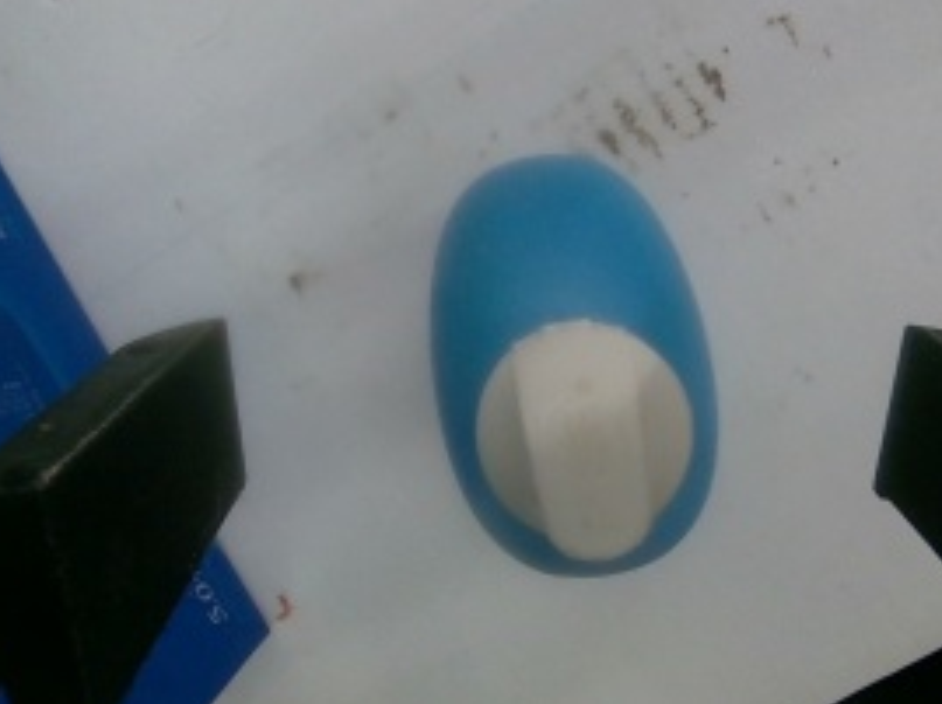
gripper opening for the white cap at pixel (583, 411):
0.03 m
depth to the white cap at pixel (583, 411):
0.11 m
